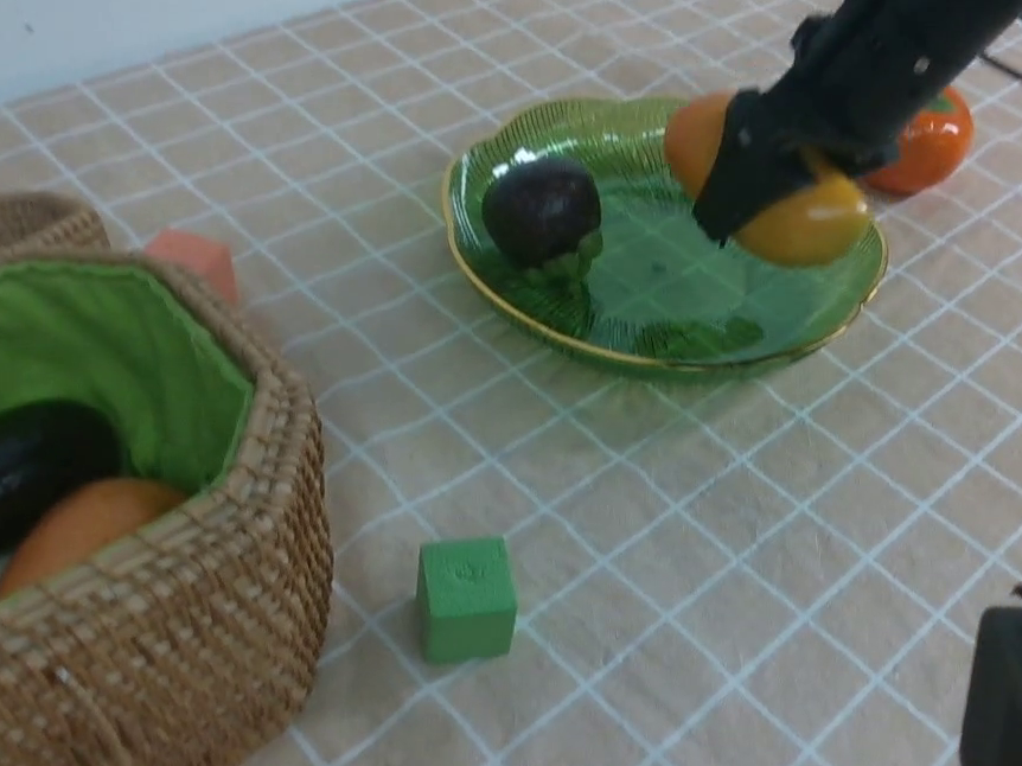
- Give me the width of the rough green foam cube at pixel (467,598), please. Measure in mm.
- About 38 mm.
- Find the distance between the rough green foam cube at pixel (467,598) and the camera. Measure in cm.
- About 41.9 cm.
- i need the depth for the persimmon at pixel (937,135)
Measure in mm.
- About 676 mm.
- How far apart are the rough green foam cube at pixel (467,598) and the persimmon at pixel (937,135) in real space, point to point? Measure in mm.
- About 440 mm.
